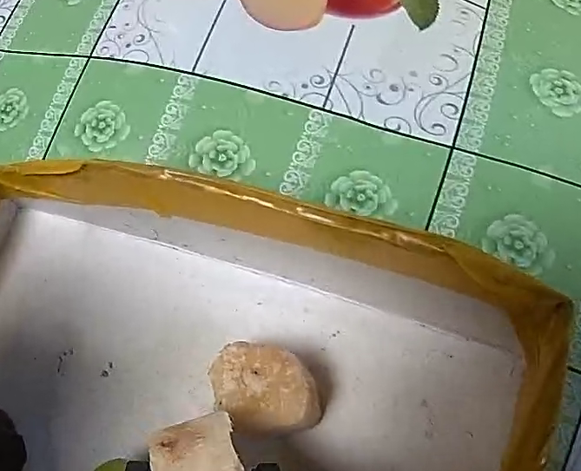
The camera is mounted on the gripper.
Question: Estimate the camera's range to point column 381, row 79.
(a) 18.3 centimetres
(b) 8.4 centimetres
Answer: (a) 18.3 centimetres

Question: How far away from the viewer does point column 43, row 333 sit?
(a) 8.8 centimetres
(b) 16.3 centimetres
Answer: (b) 16.3 centimetres

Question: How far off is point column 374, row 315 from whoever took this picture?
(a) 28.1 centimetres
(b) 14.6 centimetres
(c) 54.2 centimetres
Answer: (b) 14.6 centimetres

